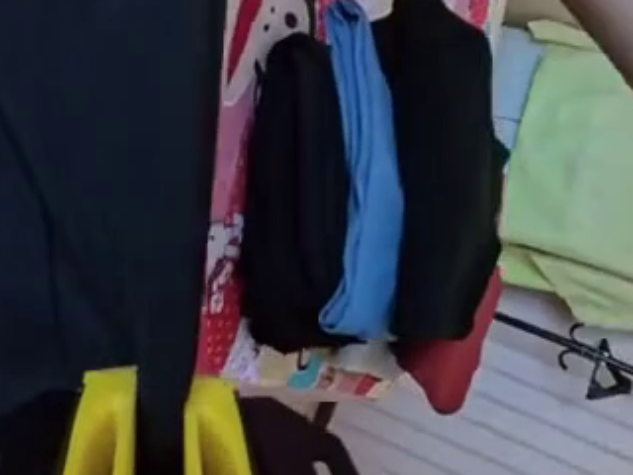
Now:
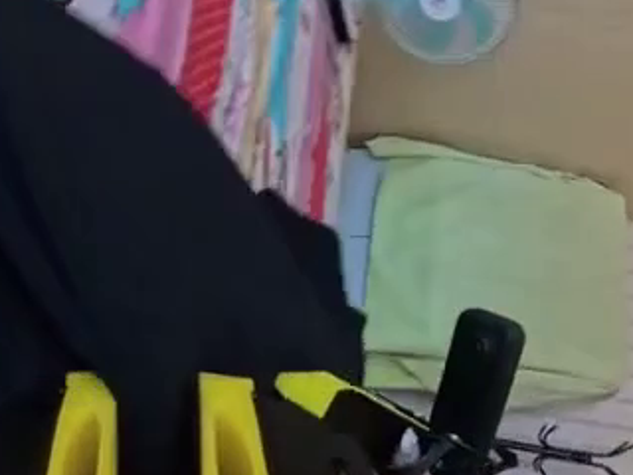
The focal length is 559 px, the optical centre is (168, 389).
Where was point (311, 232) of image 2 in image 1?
[462, 29]
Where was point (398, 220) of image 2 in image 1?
[551, 109]
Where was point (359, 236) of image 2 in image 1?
[507, 118]
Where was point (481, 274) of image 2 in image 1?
[630, 180]
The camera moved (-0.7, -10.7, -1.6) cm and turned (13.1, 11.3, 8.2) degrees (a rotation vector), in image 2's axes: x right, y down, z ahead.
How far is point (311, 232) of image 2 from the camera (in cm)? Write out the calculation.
In image 1: (462, 29)
Lens distortion: too large to triangulate
Depth ≈ 58.3 cm
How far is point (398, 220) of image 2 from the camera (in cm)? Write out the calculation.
In image 1: (551, 109)
Lens distortion: too large to triangulate
Depth ≈ 213.8 cm
